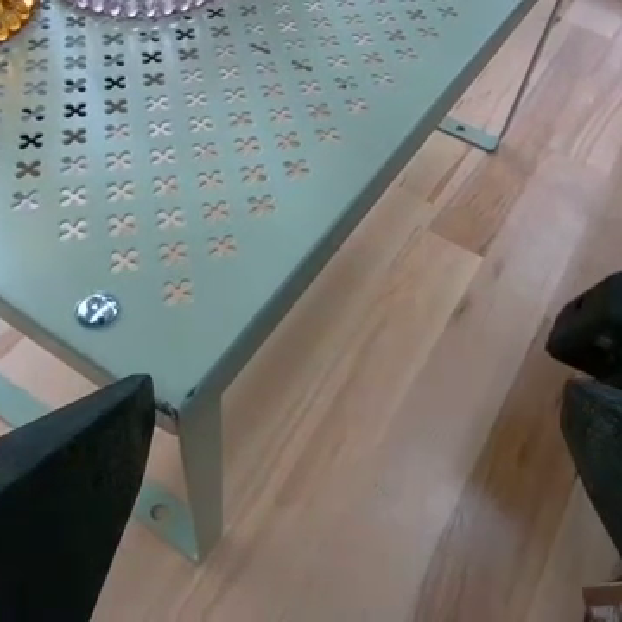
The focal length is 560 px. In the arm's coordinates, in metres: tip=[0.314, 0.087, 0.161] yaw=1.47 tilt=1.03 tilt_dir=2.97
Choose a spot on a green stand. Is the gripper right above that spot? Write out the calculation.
Green stand: pixel (273, 192)
Where the gripper would land: (298, 594)
Error right in the picture ≈ -0.019 m
Error up in the picture ≈ 0.059 m
Picture right, in the arm's axes = (cos(yaw), sin(yaw)) = (cos(1.47), sin(1.47)) = (0.101, 0.995)
Picture up, in the arm's axes = (-sin(yaw), cos(yaw)) = (-0.995, 0.101)
Move = error right * picture right + error up * picture up = -0.019 * (0.101, 0.995) + 0.059 * (-0.995, 0.101) = (-0.061, -0.013) m
Target = tip + move = (0.314, 0.087) + (-0.061, -0.013) = (0.253, 0.074) m
Length of the move = sqrt((-0.061)^2 + (-0.013)^2) = 0.062 m
Lined up (within 0.02 m)? 0.062 >= 0.02, so no
